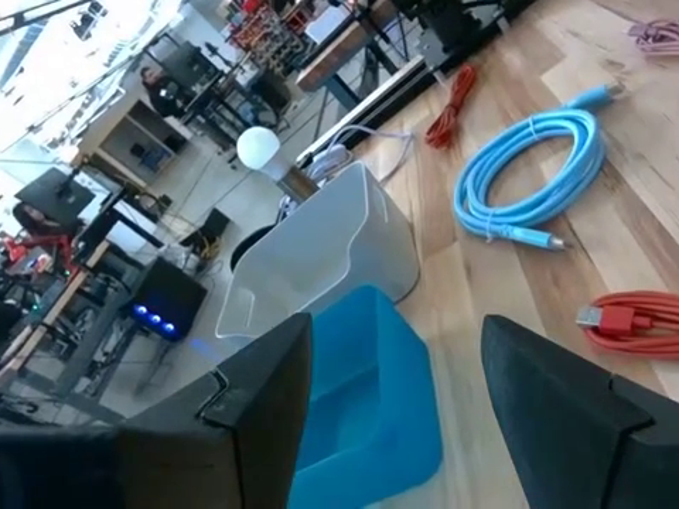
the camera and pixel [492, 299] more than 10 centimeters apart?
yes
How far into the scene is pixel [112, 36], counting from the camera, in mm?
Close to 4900 millimeters.
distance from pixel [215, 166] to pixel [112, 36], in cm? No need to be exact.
That's roughly 166 centimeters.
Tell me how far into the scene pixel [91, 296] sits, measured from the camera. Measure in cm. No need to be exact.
372 centimeters.
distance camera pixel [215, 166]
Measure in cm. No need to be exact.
Maybe 557 centimeters.
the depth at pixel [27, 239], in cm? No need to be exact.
Approximately 367 centimeters.
